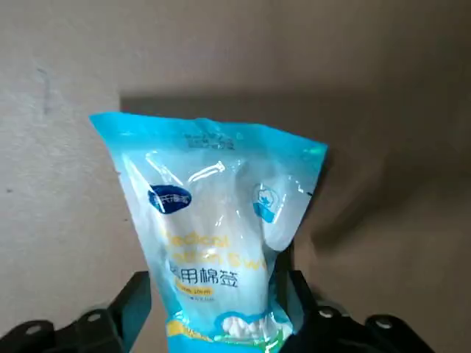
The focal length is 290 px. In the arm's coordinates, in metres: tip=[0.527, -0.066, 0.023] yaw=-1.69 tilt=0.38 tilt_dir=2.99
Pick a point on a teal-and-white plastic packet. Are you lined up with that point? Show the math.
Teal-and-white plastic packet: pixel (218, 193)
Where the gripper would land: (220, 275)
Offset right in the picture: about 0.000 m
Offset up in the picture: about 0.051 m
Picture right, in the arm's axes = (cos(yaw), sin(yaw)) = (cos(-1.69), sin(-1.69)) = (-0.119, -0.993)
Picture up, in the arm's axes = (-sin(yaw), cos(yaw)) = (0.993, -0.119)
Move = offset right * picture right + offset up * picture up = 0.000 * (-0.119, -0.993) + 0.051 * (0.993, -0.119) = (0.051, -0.006) m
Goal = tip + move = (0.527, -0.066) + (0.051, -0.006) = (0.578, -0.072) m
Length of the move = sqrt(0.051^2 + (-0.006)^2) = 0.051 m
Lined up (within 0.02 m)? 0.051 >= 0.02, so no
